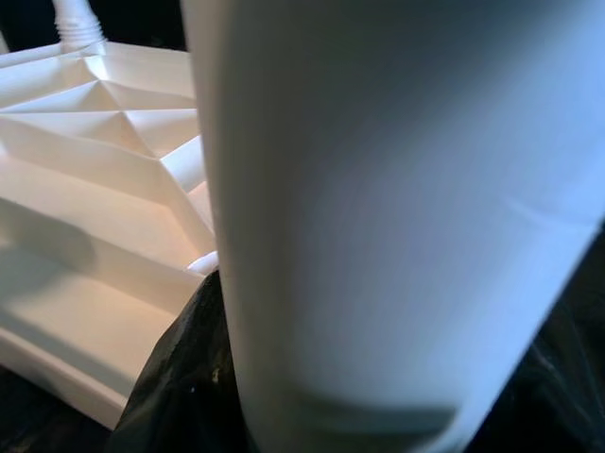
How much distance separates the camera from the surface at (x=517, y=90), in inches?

About 1.7 inches.

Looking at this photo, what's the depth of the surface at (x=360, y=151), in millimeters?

That's 46 millimeters.

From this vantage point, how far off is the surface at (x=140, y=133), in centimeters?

The surface at (x=140, y=133) sits about 23.9 centimeters away.

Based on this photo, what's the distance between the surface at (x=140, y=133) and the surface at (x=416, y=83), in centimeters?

Around 23.2 centimeters.

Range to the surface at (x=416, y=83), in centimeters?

Looks like 4.2 centimeters.

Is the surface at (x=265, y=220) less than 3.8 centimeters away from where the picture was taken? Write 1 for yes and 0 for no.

0

